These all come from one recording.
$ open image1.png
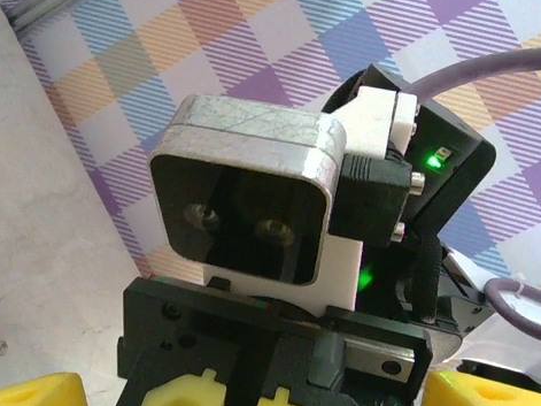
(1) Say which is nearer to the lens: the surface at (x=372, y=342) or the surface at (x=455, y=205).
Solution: the surface at (x=372, y=342)
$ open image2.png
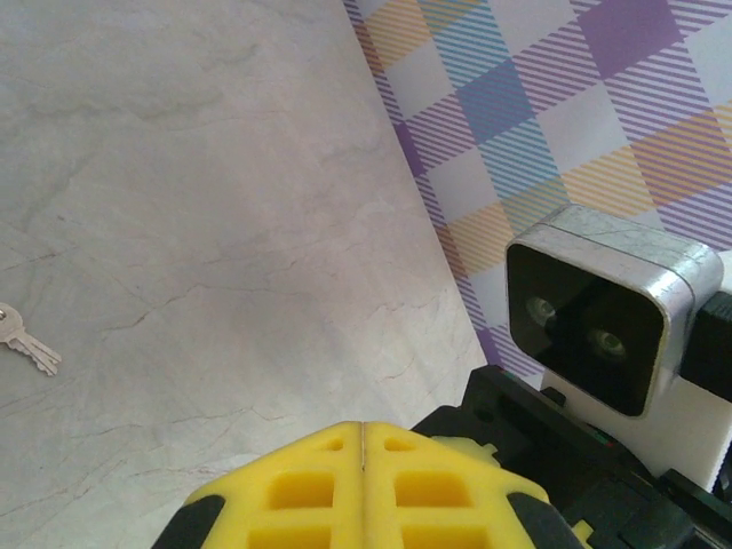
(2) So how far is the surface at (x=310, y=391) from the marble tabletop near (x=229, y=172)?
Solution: ~17.7 cm
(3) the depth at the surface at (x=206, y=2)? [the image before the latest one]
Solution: ~78.3 cm
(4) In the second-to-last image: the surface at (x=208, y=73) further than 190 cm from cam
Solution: no
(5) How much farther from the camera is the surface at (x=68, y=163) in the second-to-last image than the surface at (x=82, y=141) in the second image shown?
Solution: 40.4 cm
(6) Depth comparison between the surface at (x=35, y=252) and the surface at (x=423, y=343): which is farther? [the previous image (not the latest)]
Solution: the surface at (x=35, y=252)
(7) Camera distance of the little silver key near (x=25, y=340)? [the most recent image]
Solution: ~20.2 cm
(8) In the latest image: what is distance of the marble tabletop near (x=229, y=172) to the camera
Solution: ~34.2 cm
